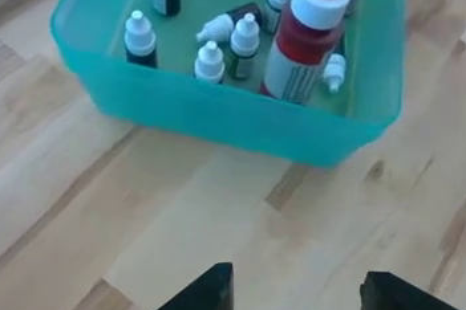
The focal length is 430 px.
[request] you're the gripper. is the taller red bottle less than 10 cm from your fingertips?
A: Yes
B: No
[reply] B
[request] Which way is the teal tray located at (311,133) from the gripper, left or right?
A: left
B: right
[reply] B
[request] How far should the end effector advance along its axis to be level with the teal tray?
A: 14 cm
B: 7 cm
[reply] A
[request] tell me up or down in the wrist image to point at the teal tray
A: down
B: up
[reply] B
